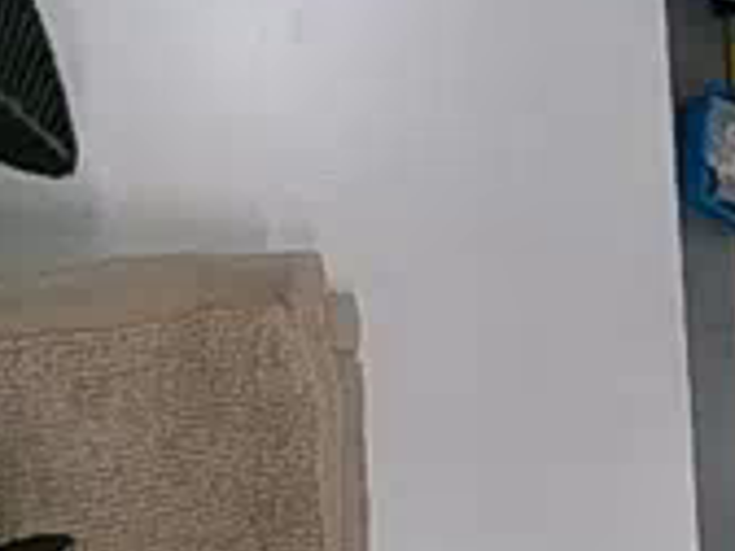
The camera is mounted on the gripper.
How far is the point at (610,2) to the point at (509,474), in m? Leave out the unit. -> 0.171
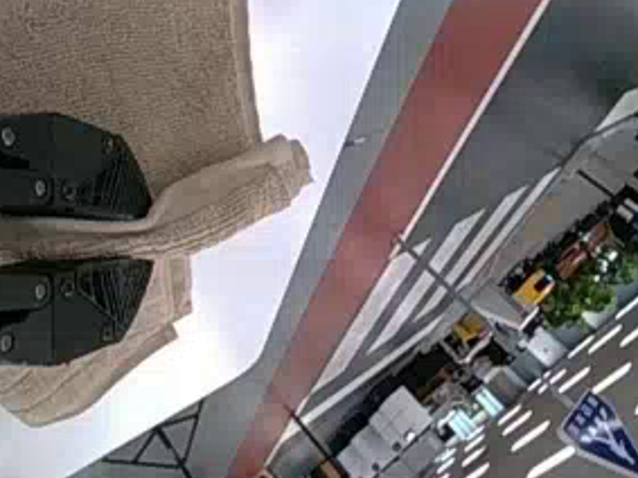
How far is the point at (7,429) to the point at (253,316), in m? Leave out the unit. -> 0.282
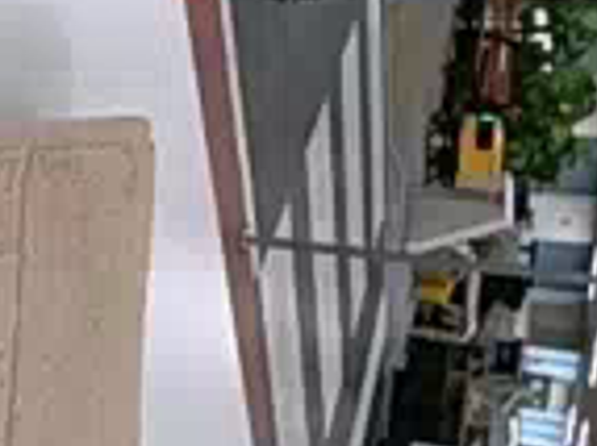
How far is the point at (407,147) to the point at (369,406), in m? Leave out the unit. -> 2.282
